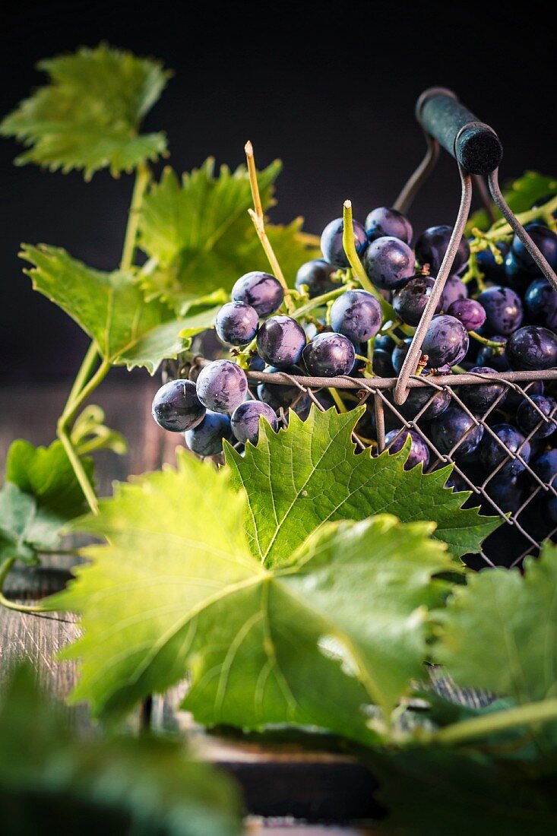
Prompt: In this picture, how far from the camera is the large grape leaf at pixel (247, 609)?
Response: Approx. 387 millimeters.

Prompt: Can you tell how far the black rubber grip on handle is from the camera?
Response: Approx. 461 millimeters.

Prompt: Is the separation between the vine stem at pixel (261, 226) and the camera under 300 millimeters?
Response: No.

